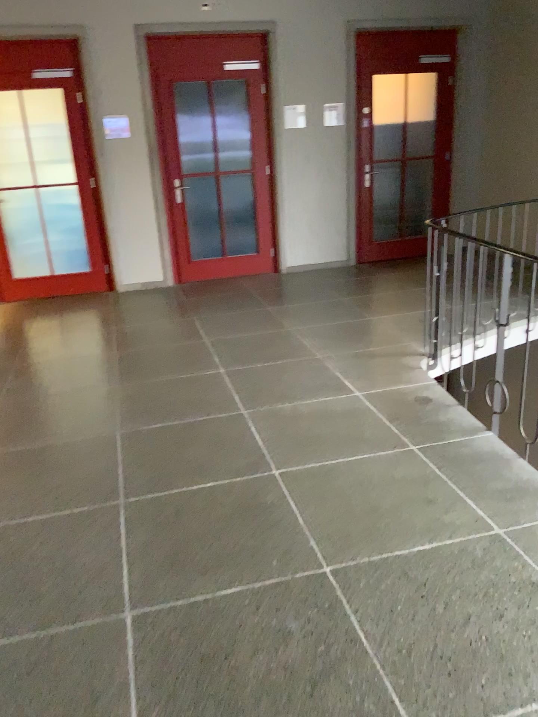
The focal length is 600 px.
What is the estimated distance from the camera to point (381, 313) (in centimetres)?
496

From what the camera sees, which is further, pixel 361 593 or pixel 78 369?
pixel 78 369

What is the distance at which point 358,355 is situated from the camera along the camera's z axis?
160 inches

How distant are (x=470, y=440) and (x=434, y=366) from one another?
737 mm

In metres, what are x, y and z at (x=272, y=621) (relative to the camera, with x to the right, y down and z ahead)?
(0.01, 0.85, 1.88)

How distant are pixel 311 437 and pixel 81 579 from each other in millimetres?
1320

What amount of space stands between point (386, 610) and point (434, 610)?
0.49ft

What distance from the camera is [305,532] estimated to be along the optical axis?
7.54 feet

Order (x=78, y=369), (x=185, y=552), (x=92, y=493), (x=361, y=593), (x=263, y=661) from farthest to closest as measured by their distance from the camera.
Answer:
(x=78, y=369) → (x=92, y=493) → (x=185, y=552) → (x=361, y=593) → (x=263, y=661)

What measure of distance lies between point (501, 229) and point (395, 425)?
73.1 inches

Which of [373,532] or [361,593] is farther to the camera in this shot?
[373,532]

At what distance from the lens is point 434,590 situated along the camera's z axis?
77.6 inches

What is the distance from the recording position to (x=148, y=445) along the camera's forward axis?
3.01 m

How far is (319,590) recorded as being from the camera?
6.55 ft

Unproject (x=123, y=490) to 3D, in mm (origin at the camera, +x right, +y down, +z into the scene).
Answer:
(-638, 616, 2635)

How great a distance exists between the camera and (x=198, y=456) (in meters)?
2.88

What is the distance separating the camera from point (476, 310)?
4.36 metres

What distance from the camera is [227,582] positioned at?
6.75 ft

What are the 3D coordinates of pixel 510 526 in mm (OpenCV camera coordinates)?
(918, 667, 2262)

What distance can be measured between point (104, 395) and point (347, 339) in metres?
1.79

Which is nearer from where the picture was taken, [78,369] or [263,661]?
[263,661]

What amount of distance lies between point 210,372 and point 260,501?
4.99ft

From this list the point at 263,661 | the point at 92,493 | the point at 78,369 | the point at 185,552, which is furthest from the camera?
the point at 78,369
